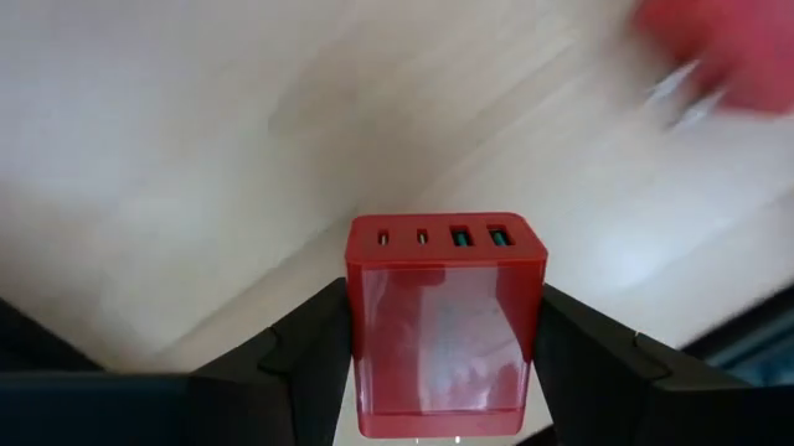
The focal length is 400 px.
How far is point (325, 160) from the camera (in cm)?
12.5
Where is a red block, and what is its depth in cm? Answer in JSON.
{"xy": [444, 295], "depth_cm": 8.9}
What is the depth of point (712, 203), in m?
0.150
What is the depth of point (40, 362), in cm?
13.1
